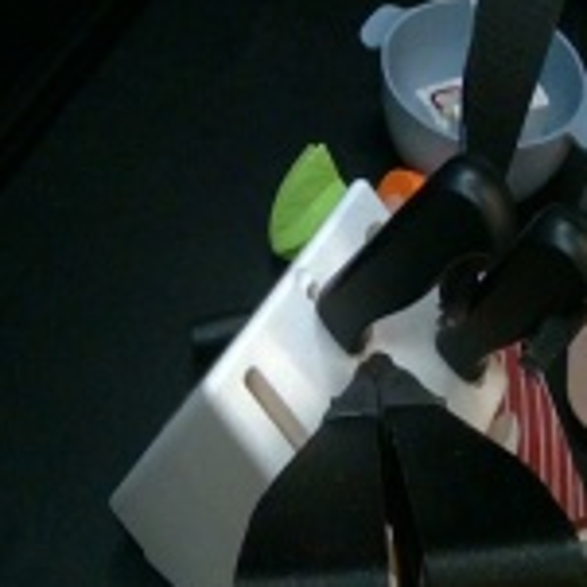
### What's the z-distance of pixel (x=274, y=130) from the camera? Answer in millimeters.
463 mm.

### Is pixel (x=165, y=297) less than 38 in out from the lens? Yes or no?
Yes.

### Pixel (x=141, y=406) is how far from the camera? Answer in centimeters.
34.3 cm.

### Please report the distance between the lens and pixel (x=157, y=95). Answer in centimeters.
49.0 cm.

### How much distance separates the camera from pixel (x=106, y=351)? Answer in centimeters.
36.4 cm.

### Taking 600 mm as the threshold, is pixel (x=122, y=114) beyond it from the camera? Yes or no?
No.

